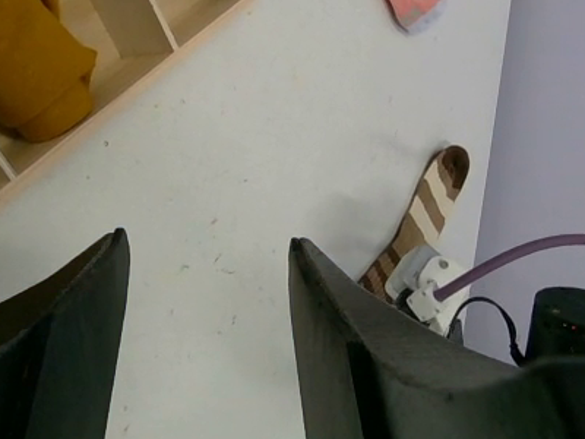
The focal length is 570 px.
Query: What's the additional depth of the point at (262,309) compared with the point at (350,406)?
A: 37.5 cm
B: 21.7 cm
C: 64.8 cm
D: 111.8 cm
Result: A
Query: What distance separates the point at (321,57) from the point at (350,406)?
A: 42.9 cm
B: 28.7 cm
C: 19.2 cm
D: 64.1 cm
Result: A
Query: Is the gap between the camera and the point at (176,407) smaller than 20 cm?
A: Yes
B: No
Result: B
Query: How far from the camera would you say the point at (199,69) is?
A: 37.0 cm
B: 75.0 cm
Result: A
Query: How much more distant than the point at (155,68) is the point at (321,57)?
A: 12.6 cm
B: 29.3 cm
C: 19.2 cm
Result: C
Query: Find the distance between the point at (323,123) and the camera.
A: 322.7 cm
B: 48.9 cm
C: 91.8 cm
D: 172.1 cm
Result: B
